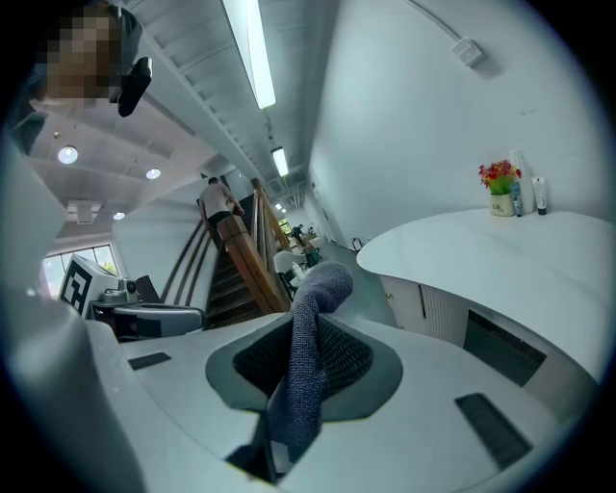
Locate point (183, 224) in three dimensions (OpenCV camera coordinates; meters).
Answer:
(-2.309, -0.389, 2.198)

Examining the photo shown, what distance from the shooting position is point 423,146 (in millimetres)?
559

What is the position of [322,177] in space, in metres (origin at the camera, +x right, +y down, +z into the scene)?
(0.289, -1.303, 2.616)

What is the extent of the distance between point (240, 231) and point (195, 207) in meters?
2.87

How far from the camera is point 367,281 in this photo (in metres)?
1.81

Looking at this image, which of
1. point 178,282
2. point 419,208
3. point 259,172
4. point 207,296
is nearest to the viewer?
point 419,208

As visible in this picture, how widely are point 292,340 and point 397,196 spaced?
1234 millimetres

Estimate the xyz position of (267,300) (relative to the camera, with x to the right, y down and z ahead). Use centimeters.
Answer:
(-31.7, 43.1, 107.1)

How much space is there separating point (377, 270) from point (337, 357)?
1.513ft

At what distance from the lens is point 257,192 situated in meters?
2.72

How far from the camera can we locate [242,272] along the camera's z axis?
40.68 inches

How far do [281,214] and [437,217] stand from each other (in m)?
4.73

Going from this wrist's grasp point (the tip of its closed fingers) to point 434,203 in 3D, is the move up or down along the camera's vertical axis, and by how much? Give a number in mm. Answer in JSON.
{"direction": "up", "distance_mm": 301}

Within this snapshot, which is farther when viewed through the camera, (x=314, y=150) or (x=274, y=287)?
(x=314, y=150)

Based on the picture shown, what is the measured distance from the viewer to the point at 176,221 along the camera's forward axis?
80.19 inches

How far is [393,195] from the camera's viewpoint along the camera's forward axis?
1.04 metres

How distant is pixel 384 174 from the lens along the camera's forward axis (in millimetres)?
1006

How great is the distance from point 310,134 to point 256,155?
3.606ft

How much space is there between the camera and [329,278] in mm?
118

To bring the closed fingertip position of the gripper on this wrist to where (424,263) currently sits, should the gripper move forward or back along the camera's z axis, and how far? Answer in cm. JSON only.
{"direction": "forward", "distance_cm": 26.1}

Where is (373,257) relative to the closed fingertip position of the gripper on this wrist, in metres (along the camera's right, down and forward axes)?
(0.291, -0.002, 0.483)

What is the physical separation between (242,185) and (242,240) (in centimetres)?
469.8

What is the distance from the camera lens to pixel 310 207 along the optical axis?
4.75 metres

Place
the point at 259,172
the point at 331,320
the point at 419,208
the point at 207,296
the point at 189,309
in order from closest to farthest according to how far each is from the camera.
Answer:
1. the point at 331,320
2. the point at 189,309
3. the point at 419,208
4. the point at 207,296
5. the point at 259,172

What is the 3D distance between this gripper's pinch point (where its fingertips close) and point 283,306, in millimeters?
1143

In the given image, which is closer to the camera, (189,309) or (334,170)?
(189,309)
